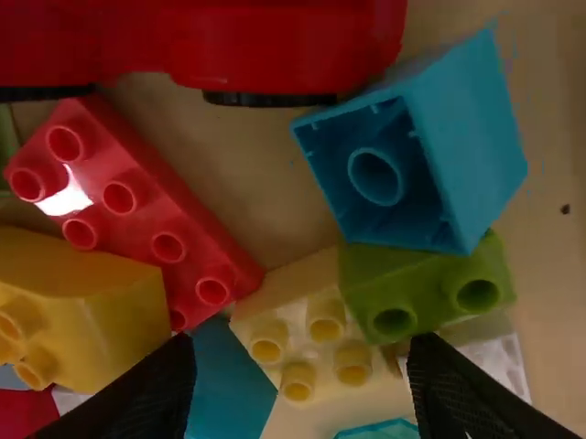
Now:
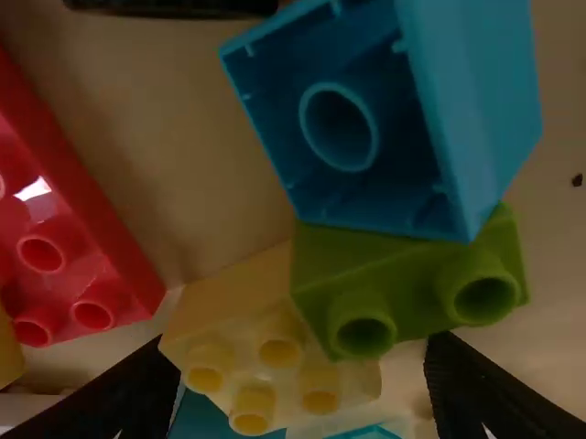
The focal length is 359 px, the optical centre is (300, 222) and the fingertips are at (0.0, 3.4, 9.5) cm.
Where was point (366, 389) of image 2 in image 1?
[391, 368]
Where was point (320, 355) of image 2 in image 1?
[358, 335]
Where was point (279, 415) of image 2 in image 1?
[319, 387]
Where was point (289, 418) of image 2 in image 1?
[327, 389]
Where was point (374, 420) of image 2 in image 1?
[396, 414]
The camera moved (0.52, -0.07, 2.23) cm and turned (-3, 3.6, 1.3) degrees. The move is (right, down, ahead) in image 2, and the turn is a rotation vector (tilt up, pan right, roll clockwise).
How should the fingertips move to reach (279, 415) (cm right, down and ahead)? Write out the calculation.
Same point in image 1: (319, 387)
Lens distortion: small
With the camera's turn undone = (319, 387) rotated by (3, -3.6, -1.3) degrees = (300, 364)
Parallax in y = 364 - 415 = -51 px
Pixels from centre = 364 - 222 = 142 px
Depth = (focal length * move down - pixels from centre * move ahead) / parallax = (359 * (-0.07) - 142 * 2.23) / (-51) = (-25.13 - 316.66) / (-51) = -341.79 / (-51) = 6.7 cm
Right of the camera = (x - centre x) * depth / focal length = (279 - 300) * 6.7 / 359 = -0.4 cm
Down from the camera = (y - centre y) * depth / focal length = (415 - 222) * 6.7 / 359 = 3.6 cm
Offset = (right, down, depth) - fingertips = (-0.4, 3.6, 6.7) - (0.0, 3.4, 9.5) = (-0.4, 0.2, -2.8) cm
Is that point where the fingertips would close? maybe
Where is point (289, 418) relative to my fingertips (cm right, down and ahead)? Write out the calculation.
Same point in image 1: (327, 389)
Lens distortion: small
With the camera's turn undone = (327, 389) rotated by (3, -3.6, -1.3) degrees = (308, 366)
Parallax in y = 366 - 418 = -52 px
Pixels from centre = 366 - 222 = 144 px
Depth = (focal length * move down - pixels from centre * move ahead) / parallax = (359 * (-0.07) - 144 * 2.23) / (-52) = (-25.13 - 321.12) / (-52) = -346.25 / (-52) = 6.7 cm
Right of the camera = (x - centre x) * depth / focal length = (289 - 300) * 6.7 / 359 = -0.2 cm
Down from the camera = (y - centre y) * depth / focal length = (418 - 222) * 6.7 / 359 = 3.7 cm
Offset = (right, down, depth) - fingertips = (-0.2, 3.7, 6.7) - (0.0, 3.4, 9.5) = (-0.2, 0.3, -2.8) cm
Is that point where the fingertips would close? maybe
